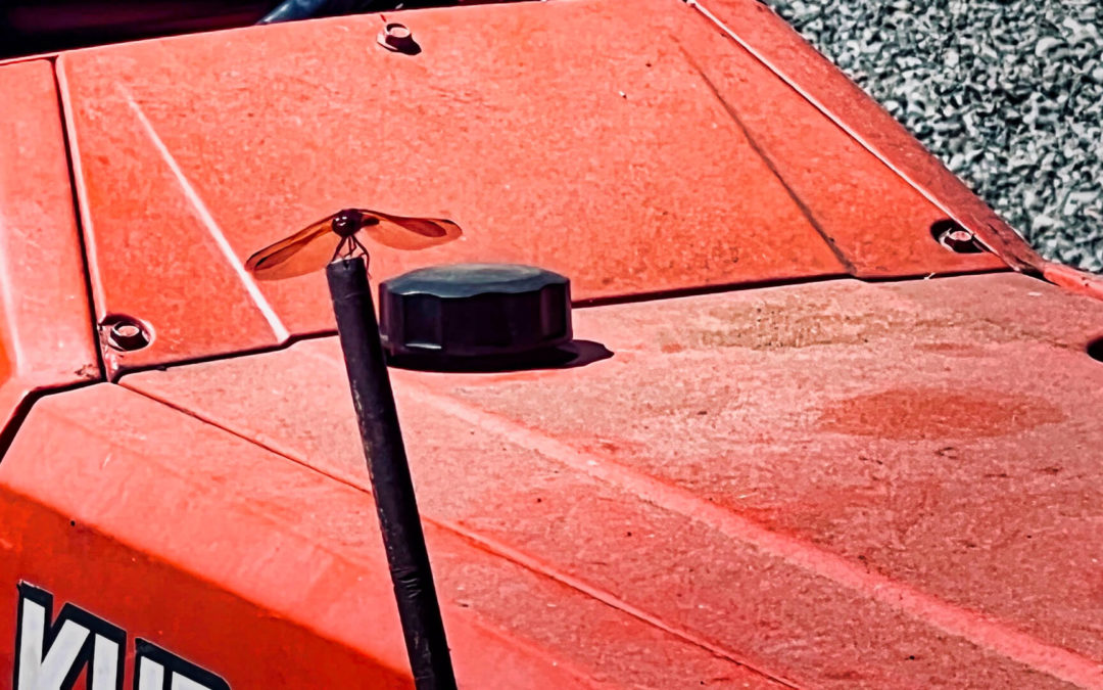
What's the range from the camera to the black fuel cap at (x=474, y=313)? ~100.2 cm
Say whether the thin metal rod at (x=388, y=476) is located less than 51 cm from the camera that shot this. no
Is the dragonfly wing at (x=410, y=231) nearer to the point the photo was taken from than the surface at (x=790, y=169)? yes
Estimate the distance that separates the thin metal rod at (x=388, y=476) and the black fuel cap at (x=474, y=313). ~26.5 cm
